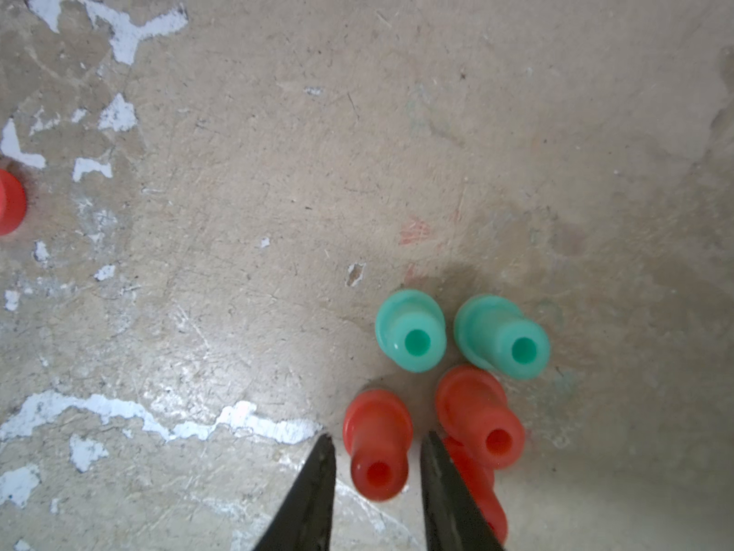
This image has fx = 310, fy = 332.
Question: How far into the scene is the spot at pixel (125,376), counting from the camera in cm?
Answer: about 12.9 centimetres

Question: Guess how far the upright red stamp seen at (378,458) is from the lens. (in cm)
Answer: about 9.1 centimetres

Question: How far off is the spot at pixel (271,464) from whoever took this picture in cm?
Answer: about 12.8 centimetres

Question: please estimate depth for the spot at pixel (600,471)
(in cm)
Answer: about 12.6 centimetres

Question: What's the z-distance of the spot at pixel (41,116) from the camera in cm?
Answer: about 12.7 centimetres

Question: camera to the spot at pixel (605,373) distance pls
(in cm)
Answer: about 12.5 centimetres

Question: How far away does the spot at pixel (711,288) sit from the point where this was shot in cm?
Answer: about 12.3 centimetres

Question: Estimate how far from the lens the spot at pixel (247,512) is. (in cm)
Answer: about 12.9 centimetres

